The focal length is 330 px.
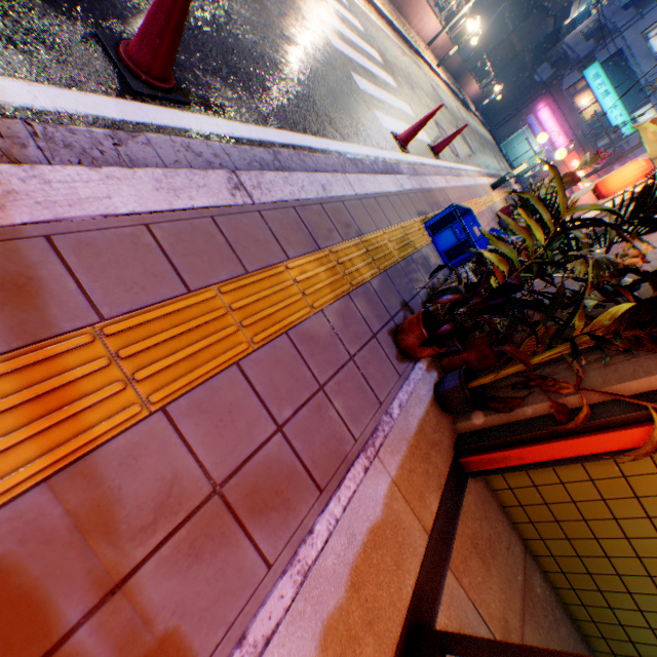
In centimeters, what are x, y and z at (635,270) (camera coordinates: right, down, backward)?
(184, -35, -196)

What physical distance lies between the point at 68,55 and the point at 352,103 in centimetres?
404

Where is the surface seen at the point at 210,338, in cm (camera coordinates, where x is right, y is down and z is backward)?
(-47, 4, -132)

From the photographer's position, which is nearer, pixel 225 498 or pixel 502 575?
pixel 225 498

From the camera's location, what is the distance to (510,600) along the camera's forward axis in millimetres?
2055

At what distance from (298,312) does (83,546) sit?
3.96ft

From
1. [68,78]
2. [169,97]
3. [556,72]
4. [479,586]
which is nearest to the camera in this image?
[68,78]

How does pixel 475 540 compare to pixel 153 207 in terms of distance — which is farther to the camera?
pixel 475 540

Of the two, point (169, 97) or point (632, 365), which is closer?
point (632, 365)

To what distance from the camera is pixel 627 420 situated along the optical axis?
1.72 meters

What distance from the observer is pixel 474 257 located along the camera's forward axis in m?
4.00

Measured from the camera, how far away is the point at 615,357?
2.05 m

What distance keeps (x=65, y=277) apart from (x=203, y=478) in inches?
31.2

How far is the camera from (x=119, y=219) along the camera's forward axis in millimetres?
1267

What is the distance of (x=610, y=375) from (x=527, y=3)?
142 ft

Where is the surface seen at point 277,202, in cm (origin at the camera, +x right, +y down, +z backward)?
(-32, -79, -205)

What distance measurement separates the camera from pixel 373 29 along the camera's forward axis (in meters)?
9.07

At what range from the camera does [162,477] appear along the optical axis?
1015 millimetres

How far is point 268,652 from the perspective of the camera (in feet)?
3.35

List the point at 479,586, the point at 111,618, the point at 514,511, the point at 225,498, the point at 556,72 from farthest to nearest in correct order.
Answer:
the point at 556,72
the point at 514,511
the point at 479,586
the point at 225,498
the point at 111,618

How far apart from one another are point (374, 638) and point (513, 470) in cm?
137

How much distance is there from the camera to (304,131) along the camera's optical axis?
3256 millimetres

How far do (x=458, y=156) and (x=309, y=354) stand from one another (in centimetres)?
1139
